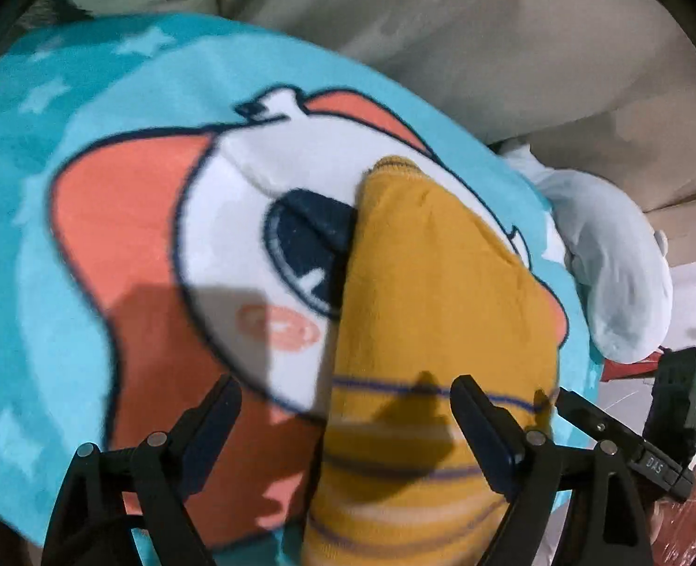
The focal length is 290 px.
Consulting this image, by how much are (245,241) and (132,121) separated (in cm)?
12.9

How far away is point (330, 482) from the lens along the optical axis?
0.123 meters

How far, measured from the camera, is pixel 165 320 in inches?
5.13

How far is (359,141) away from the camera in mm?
206

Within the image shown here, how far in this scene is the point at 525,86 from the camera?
0.224 meters

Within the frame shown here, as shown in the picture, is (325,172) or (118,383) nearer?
(118,383)

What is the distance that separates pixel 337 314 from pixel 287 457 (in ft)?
0.303

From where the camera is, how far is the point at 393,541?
9.9 cm

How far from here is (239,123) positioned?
0.167 metres

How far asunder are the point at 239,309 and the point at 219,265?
0.090 feet

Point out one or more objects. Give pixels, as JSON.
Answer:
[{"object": "turquoise cartoon blanket", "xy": [81, 138]}, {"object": "pale grey-blue pillow", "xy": [614, 273]}]

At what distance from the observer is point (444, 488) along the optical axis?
110 mm

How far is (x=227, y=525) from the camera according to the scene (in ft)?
0.380

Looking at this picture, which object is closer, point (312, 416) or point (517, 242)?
point (312, 416)

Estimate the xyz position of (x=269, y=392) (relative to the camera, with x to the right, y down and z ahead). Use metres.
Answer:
(-0.044, 0.060, 0.147)

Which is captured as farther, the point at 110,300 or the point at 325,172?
the point at 325,172

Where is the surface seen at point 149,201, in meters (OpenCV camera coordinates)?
(-0.117, -0.050, 0.136)

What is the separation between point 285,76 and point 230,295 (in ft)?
0.601
